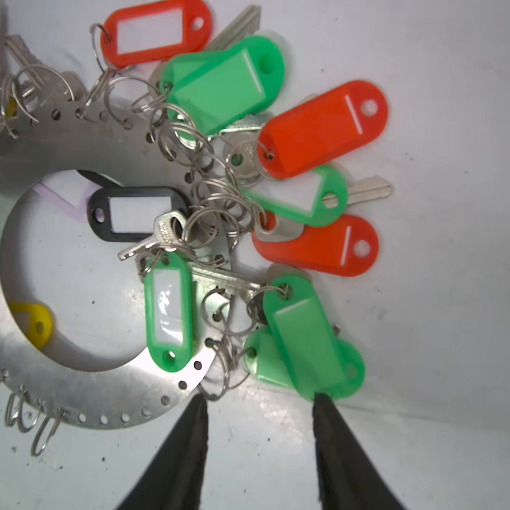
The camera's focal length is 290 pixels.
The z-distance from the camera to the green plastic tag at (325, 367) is 4.4 in.
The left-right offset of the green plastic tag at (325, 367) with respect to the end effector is 1.1 in to the right.
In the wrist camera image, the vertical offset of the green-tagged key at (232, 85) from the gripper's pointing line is 3.5 in up.
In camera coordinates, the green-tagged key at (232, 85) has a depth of 4.4 in.
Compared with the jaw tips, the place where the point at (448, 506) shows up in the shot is lower.
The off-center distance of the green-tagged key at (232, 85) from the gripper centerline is 0.3 in to the left.
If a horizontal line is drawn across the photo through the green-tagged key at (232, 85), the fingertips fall below it.
